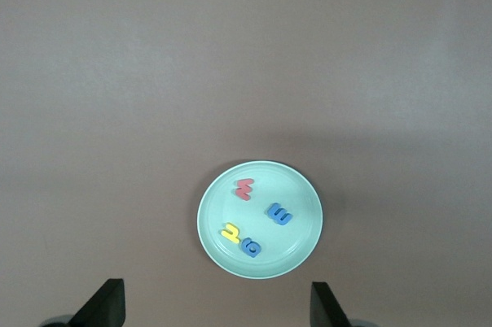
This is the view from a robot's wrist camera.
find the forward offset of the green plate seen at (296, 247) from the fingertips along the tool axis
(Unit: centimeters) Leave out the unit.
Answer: 35.3
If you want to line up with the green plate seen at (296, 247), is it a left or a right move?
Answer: right
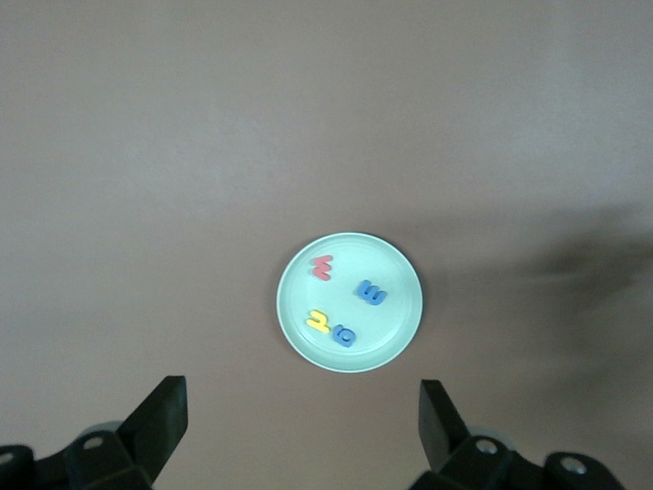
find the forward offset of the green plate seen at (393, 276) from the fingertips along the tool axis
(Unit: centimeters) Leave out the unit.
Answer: 39.1
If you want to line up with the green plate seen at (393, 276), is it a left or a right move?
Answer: right
